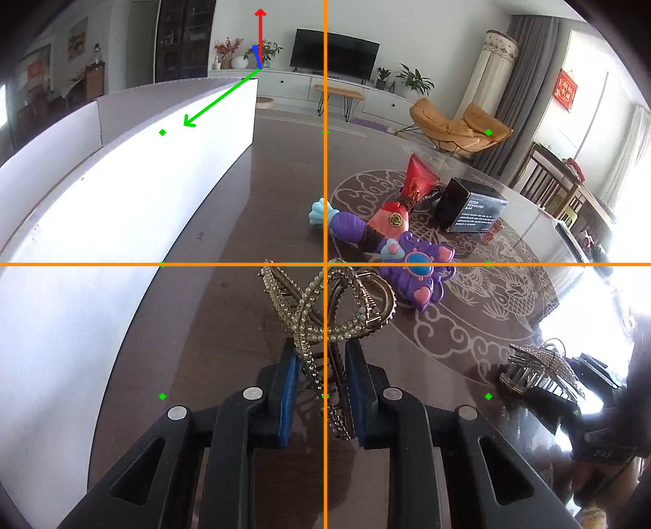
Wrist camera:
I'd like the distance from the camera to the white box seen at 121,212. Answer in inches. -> 4.4
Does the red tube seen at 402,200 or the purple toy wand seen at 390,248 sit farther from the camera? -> red tube
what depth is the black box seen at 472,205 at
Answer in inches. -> 9.8
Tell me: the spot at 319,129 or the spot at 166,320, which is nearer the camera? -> spot at 166,320
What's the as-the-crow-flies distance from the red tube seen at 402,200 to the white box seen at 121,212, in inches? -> 9.7
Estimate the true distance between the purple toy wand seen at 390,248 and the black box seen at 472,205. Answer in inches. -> 6.0
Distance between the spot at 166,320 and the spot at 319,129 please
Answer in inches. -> 17.2
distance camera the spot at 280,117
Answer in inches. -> 17.5
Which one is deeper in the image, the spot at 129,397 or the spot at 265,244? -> spot at 265,244
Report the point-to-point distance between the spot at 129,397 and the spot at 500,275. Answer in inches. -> 15.2
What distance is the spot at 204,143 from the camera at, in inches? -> 7.5
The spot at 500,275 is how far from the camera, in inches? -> 10.1
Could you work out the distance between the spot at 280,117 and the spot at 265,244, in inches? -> 15.5
